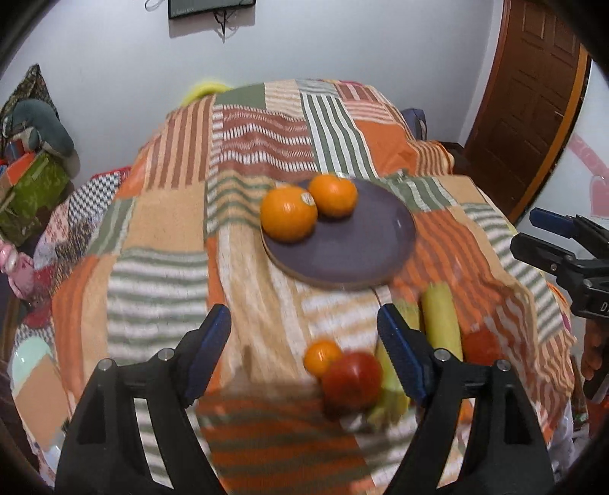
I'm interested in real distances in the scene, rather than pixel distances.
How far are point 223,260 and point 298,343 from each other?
113 mm

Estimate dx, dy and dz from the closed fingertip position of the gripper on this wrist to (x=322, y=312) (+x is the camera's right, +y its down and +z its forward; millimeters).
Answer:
(18, 29, 87)

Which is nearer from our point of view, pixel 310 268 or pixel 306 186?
pixel 310 268

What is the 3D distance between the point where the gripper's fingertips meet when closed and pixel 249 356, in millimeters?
93

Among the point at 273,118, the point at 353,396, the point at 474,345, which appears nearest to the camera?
the point at 353,396

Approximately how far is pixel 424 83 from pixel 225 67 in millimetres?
1316

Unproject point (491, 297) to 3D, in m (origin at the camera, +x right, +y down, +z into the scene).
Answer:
(0.228, 0.063, 0.214)

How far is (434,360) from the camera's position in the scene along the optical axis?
0.07 m

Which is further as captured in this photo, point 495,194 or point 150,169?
point 495,194

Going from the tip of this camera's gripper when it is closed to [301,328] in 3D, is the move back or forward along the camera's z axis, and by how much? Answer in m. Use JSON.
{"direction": "forward", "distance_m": 0.081}

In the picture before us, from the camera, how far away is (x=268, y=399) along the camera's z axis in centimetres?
16.1

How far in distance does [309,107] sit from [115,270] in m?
0.48

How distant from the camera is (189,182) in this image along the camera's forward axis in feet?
1.06

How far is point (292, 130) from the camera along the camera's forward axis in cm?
41.3

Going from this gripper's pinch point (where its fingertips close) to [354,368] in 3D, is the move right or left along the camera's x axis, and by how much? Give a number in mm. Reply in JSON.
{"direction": "right", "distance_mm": 33}

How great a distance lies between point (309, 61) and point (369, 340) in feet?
4.27

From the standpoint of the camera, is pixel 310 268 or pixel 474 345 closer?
pixel 474 345

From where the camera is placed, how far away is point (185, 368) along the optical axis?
0.06 meters

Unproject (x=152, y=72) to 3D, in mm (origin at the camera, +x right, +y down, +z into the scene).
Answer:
(-729, -833, 703)

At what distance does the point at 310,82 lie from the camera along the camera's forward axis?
512 millimetres

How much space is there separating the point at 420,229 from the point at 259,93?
43.3 cm

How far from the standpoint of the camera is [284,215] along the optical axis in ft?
0.80

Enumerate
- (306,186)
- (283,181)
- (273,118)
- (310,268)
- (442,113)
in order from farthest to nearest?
(442,113)
(273,118)
(283,181)
(306,186)
(310,268)

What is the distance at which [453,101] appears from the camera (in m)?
1.36

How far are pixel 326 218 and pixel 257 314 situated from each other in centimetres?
15.3

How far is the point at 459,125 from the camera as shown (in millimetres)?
1593

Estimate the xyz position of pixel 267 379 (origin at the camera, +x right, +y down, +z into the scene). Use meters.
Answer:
(-0.032, 0.112, 0.173)
